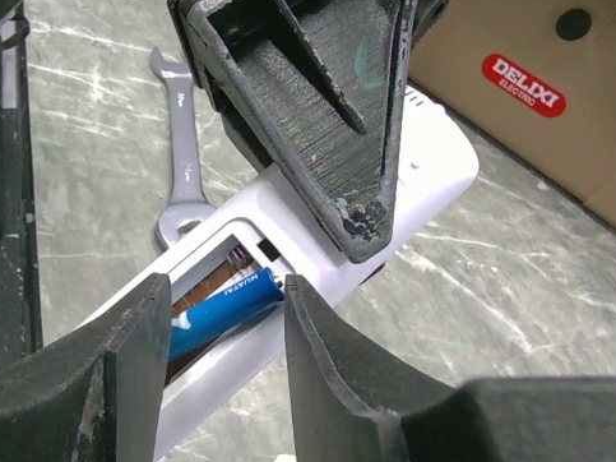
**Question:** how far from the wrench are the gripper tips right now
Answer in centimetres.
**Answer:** 22.3

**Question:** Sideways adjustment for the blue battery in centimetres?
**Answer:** left 0.5

